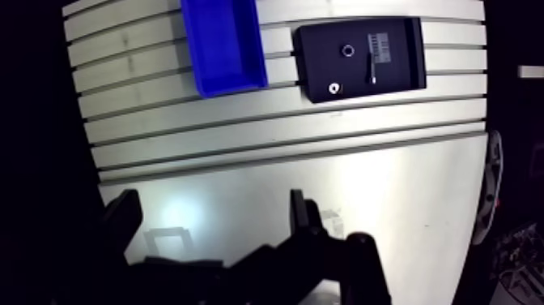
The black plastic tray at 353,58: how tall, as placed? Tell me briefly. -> It stands 31 mm high.
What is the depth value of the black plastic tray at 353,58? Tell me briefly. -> Roughly 479 mm from the viewpoint.
